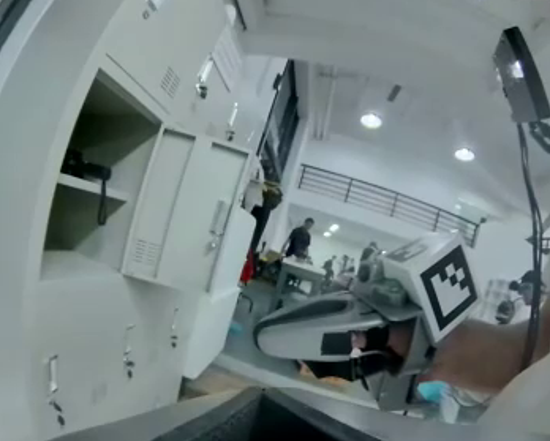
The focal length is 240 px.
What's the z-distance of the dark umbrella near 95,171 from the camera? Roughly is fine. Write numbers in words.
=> Twenty inches
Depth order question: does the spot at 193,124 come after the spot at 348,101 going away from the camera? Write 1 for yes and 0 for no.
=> 0
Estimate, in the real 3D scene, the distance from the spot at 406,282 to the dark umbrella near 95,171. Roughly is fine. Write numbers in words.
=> Twenty-six inches
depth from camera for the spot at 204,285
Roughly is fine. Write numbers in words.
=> Twenty-four inches
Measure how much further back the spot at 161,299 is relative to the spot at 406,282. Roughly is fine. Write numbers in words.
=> Twenty-three inches
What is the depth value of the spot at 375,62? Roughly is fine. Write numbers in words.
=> Sixty-six inches
